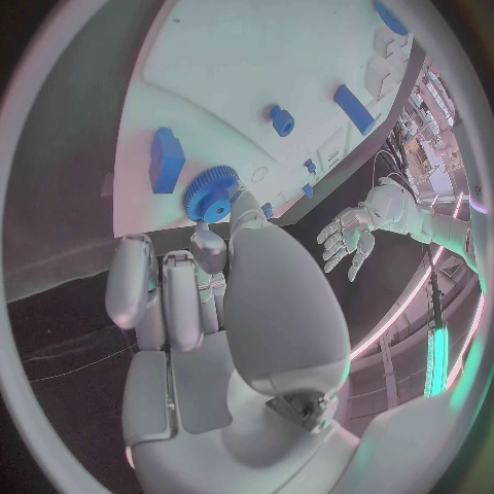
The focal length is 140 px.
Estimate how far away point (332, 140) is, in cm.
16.0
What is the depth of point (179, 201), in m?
0.12
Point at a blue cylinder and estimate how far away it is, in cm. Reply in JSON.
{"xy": [283, 122], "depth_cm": 7.1}
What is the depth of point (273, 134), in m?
0.10
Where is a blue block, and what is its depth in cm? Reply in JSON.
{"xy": [167, 153], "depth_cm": 5.4}
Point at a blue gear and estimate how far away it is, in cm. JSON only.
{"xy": [206, 200], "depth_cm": 11.8}
